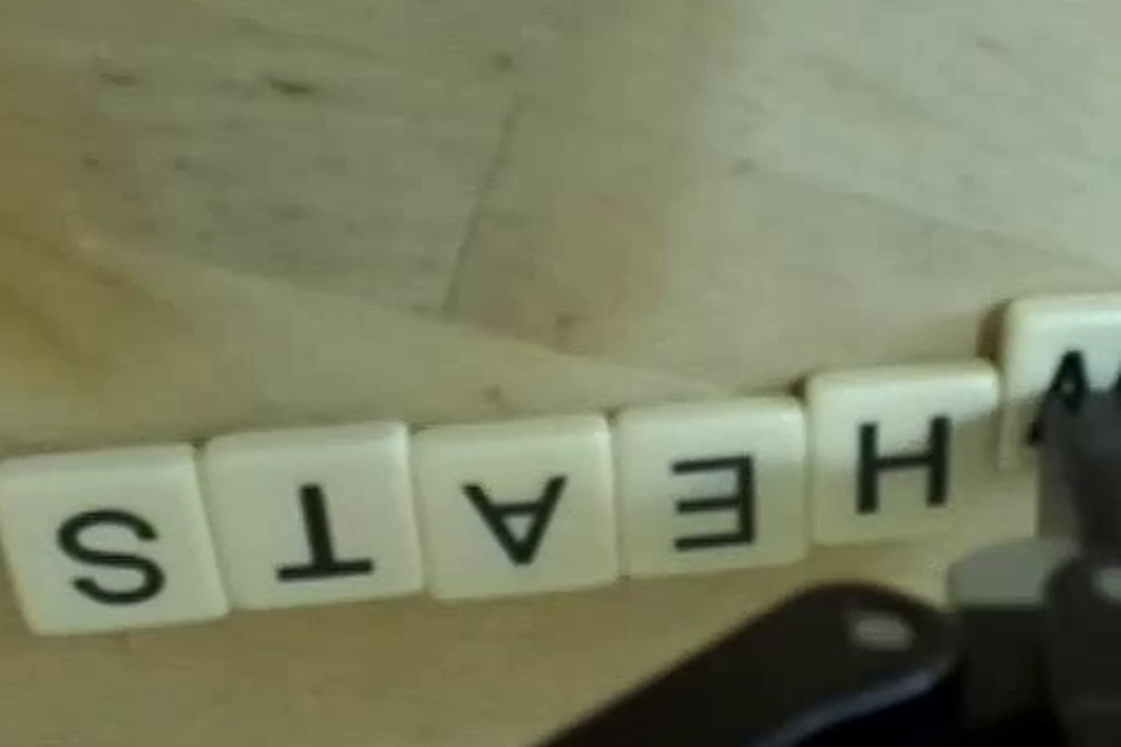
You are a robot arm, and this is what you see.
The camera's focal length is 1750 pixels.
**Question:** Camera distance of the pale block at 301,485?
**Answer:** 6 inches

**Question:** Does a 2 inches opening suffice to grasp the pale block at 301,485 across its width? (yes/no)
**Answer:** yes

